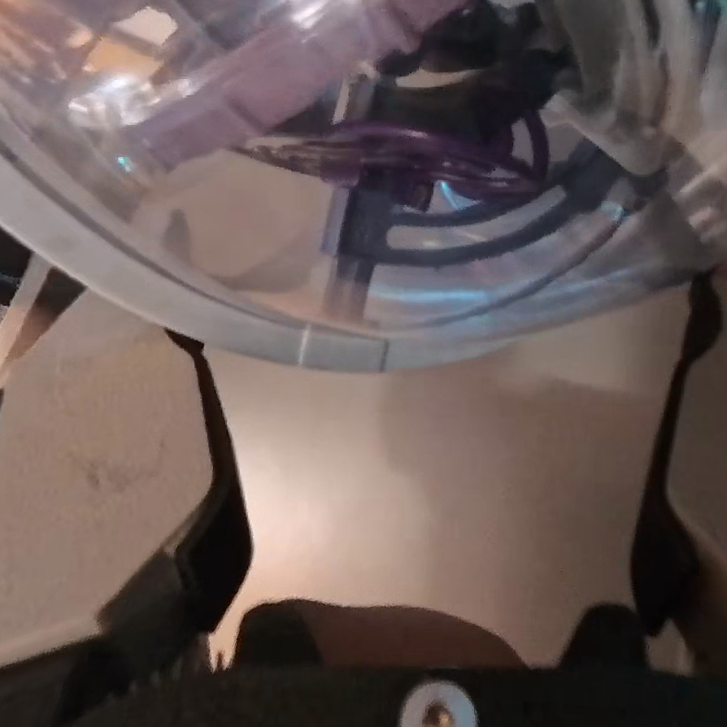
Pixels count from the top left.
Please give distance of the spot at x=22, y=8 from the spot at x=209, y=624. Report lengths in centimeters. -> 6.7cm.
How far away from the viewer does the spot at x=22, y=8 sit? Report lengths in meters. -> 0.063m.
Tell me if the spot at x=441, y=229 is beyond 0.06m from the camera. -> Yes.
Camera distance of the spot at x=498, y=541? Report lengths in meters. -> 0.171m.
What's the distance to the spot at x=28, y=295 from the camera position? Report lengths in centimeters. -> 55.7cm.
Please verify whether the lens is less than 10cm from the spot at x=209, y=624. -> Yes.
